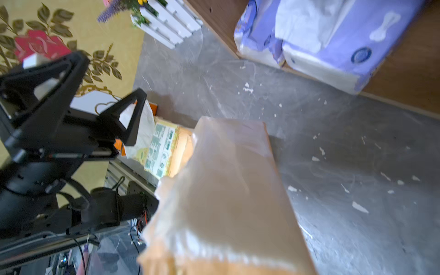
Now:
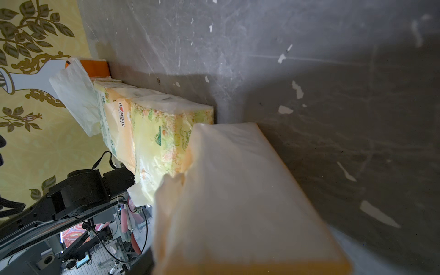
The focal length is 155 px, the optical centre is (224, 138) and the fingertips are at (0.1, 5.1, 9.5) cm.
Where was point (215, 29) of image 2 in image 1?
[278, 116]
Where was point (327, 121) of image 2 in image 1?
[336, 166]
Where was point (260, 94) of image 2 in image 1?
[301, 150]
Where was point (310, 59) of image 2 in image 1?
[330, 141]
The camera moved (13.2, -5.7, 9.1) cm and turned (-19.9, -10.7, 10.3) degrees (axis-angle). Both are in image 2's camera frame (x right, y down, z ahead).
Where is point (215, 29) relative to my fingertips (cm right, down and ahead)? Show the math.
In image 1: (278, 116)
Lens distortion: small
Without the rotation = (278, 116) rotated by (19.9, 10.7, -10.3) degrees = (312, 35)
Disparity in x = 312 − 215 = 97 px
Pixels from centre = 312 − 224 = 88 px
Depth = (focal length × move right − pixels from centre × move ahead) / disparity = (155 × 13.2 − 88 × 9.1) / 97 = (2046 − 800.8) / 97 = 1245.2 / 97 = 12.8 cm
Right of the camera ≈ -0.8 cm
Down from the camera ≈ -8.4 cm
Offset = (right, down, depth) − fingertips = (-0.8, -8.4, 12.8) − (0.1, 5.1, 9.5) = (-0.9, -13.5, 3.3) cm
Between the fingers? no
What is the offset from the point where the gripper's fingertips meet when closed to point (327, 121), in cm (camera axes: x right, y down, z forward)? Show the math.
In image 1: (336, 166)
Lens distortion: small
Without the rotation = (336, 166) rotated by (19.9, 10.7, -10.3) degrees = (390, 84)
Disparity in x = 390 − 327 = 63 px
Pixels from centre = 390 − 224 = 166 px
Depth = (focal length × move right − pixels from centre × move ahead) / disparity = (155 × 13.2 − 166 × 9.1) / 63 = (2046 − 1510.6) / 63 = 535.4 / 63 = 8.5 cm
Right of the camera = (x − centre x) × depth / focal length = (327 − 224) × 8.5 / 155 = 5.6 cm
Down from the camera = (y − centre y) × depth / focal length = (121 − 138) × 8.5 / 155 = -0.9 cm
Offset = (right, down, depth) − fingertips = (5.6, -0.9, 8.5) − (0.1, 5.1, 9.5) = (5.5, -6.0, -1.0) cm
Between the fingers? no
